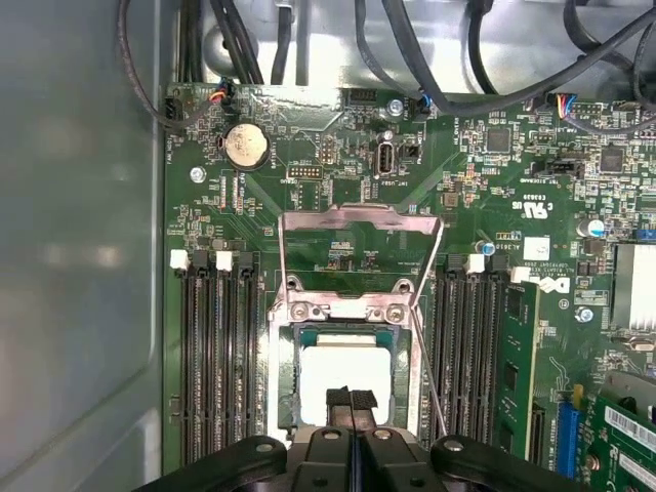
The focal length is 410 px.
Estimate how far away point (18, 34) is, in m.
0.105
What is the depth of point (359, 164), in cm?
20.2
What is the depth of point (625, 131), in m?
0.193
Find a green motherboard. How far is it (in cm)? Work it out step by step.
Pixel: (536, 199)
Edges: (165, 278), (614, 282)
Size in pixels = √((614 - 165)² + (282 - 278)²) = 449 px
Physical size ≈ 22.9 cm
Distance from the camera = focal length · physical size / size in pixels = 410 · 22.9 / 449 = 20.9 cm
